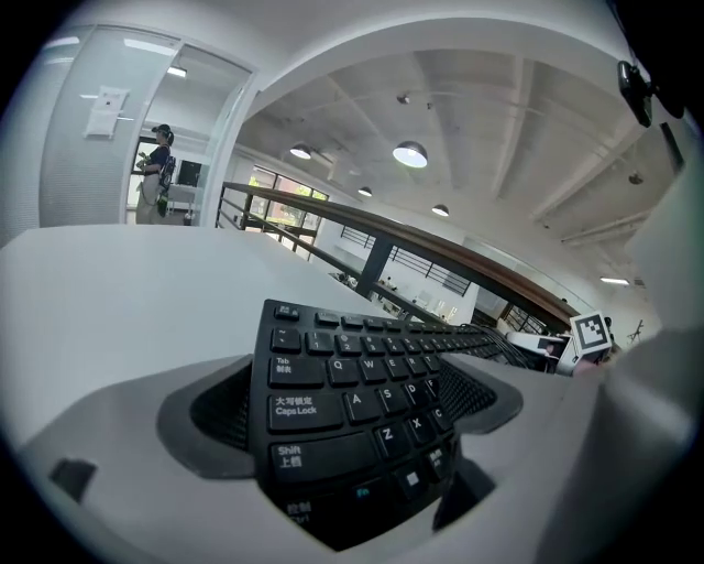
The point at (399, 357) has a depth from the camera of four inches.
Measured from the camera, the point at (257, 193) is forty-one inches away.
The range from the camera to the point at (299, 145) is one hundred sixteen inches.
